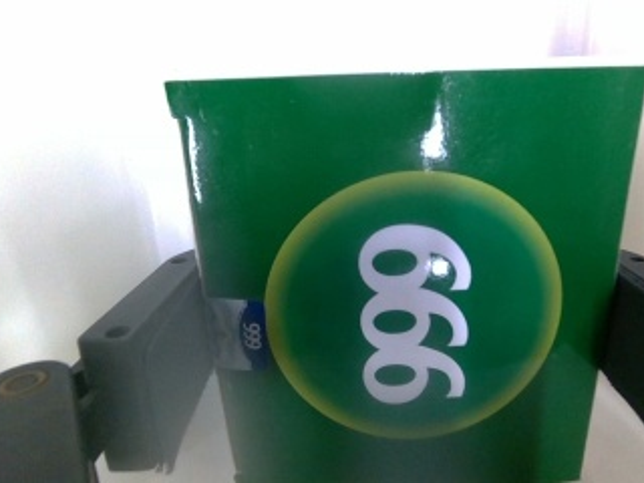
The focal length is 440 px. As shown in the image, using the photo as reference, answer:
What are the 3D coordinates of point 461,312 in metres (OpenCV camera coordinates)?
(0.024, 0.012, 0.072)

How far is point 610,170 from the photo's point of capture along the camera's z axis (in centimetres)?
6.6

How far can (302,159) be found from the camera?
0.069m

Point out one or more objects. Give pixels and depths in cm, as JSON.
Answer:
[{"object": "green box", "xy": [409, 280], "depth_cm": 7.2}]

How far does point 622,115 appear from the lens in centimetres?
6.4

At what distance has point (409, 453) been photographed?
0.266 ft

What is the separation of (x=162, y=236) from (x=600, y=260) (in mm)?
147

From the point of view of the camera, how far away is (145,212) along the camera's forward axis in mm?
168

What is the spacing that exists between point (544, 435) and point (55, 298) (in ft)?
0.595

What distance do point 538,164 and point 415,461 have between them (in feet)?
0.192

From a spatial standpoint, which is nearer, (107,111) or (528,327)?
(528,327)

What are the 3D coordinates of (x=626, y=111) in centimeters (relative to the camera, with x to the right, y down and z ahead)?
(4.8, -2.0, 6.4)

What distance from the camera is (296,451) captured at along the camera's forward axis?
0.085m

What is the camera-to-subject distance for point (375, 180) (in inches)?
2.69

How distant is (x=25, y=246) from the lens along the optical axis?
7.00 inches

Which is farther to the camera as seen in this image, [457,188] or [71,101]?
[71,101]

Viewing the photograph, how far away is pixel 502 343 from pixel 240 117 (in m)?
0.057

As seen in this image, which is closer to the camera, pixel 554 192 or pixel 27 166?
pixel 554 192
